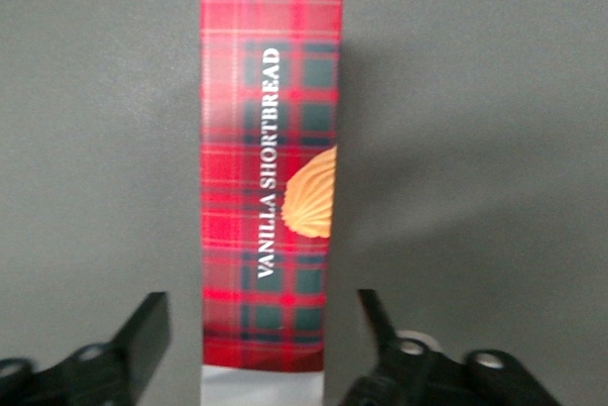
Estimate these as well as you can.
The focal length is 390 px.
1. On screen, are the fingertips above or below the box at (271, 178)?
In the image, the fingertips are below the box at (271, 178).
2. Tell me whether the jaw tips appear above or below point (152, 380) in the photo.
The jaw tips appear above point (152, 380) in the photo.
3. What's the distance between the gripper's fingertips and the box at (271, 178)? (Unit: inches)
Around 2.7 inches to the box at (271, 178).
